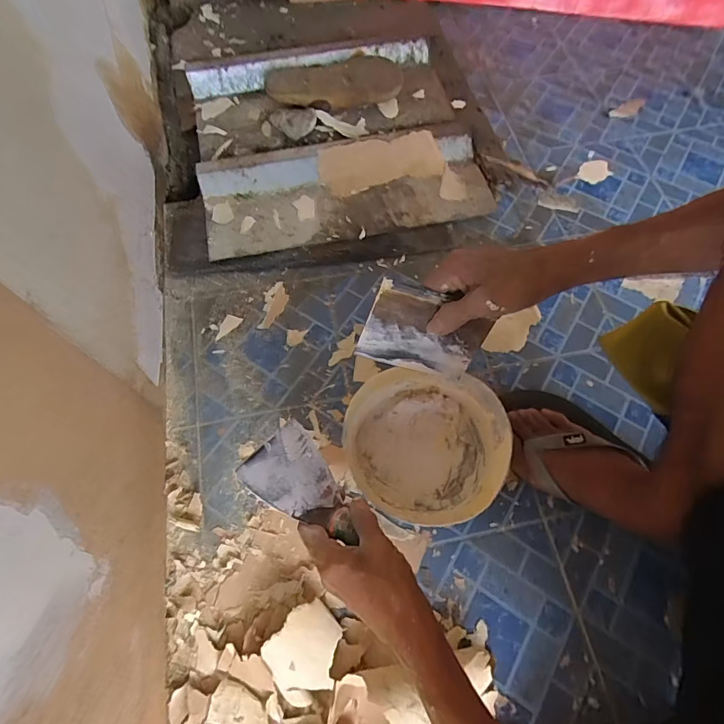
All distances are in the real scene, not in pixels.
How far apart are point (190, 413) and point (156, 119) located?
0.556 m

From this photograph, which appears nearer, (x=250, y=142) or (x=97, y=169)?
(x=97, y=169)

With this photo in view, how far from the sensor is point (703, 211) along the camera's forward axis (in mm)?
327

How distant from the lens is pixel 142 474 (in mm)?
464

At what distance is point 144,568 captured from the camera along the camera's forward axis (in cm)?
43.8

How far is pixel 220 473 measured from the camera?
522 mm

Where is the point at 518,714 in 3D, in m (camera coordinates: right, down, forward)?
(0.160, 0.361, 0.429)

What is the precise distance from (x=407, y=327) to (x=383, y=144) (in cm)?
45.1

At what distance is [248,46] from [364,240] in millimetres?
563

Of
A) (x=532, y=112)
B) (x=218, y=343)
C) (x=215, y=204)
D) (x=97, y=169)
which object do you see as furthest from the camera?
(x=532, y=112)

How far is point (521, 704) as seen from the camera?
17.00 inches

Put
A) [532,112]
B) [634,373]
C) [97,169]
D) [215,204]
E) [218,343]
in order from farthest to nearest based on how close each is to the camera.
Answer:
[532,112]
[215,204]
[218,343]
[97,169]
[634,373]

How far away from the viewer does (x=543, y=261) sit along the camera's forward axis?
0.342 meters

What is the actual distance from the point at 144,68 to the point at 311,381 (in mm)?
653

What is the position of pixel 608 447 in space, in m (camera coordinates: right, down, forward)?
(0.289, 0.101, 0.491)

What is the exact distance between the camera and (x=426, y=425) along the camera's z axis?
1.790 ft

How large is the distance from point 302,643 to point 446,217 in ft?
2.017

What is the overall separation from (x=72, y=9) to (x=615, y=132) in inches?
35.49

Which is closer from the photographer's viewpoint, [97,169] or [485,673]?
[485,673]

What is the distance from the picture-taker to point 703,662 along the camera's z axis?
0.345 m

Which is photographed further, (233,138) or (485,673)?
(233,138)

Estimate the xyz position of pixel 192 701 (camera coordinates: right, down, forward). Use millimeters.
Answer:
(-172, 344, 425)

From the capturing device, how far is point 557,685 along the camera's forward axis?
1.436 ft
